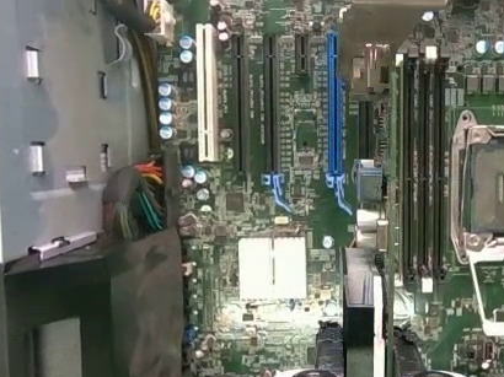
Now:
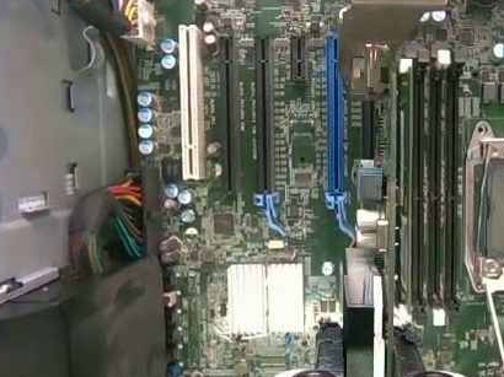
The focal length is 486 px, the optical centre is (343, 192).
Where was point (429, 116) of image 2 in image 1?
[419, 105]
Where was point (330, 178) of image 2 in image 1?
[330, 161]
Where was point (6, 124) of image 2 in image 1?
[57, 107]
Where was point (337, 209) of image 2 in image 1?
[336, 188]
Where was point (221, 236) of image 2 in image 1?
[233, 213]
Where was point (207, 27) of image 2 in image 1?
[220, 26]
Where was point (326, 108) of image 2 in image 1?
[326, 98]
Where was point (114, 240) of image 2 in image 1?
[140, 212]
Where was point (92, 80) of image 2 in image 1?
[121, 72]
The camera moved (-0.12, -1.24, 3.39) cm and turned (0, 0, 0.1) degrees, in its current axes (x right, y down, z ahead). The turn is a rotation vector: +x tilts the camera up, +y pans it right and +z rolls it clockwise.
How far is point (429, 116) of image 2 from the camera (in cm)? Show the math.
Same point in image 1: (419, 105)
Lens distortion: small
Without the rotation = (419, 105) rotated by (0, 0, -0.1) degrees = (419, 105)
Disparity in y = 105 - 116 = -11 px
Pixels from centre = 105 - 192 = -87 px
Depth = (focal length * move down - pixels from centre * move ahead) / disparity = (486 * (-1.24) - (-87) * 3.39) / (-11) = (-602.64 - (-294.93)) / (-11) = -307.71 / (-11) = 28.0 cm
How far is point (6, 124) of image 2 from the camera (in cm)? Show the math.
Same point in image 1: (57, 107)
Lens distortion: small
Without the rotation = (57, 107) rotated by (0, 0, -0.1) degrees = (57, 107)
Disparity in x = 57 - 6 = 51 px
Pixels from centre = 57 - 343 = -286 px
Depth = (focal length * move right - pixels from centre * move ahead) / disparity = (486 * (-0.12) - (-286) * 3.39) / 51 = (-58.32 - (-969.54)) / 51 = 911.22 / 51 = 17.9 cm
